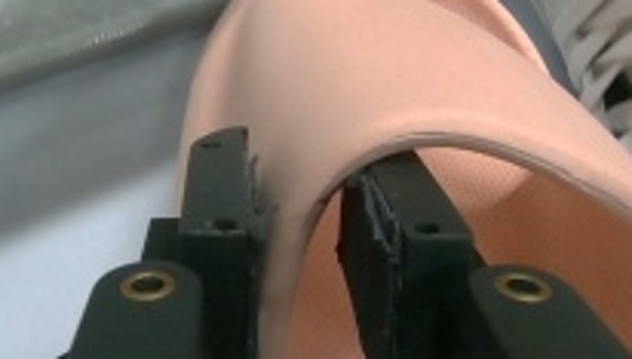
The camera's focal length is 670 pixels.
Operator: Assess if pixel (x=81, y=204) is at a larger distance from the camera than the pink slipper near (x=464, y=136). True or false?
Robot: True.
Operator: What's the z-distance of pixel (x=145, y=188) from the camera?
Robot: 18.8 cm.
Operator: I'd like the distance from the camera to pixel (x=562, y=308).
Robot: 7.4 cm.
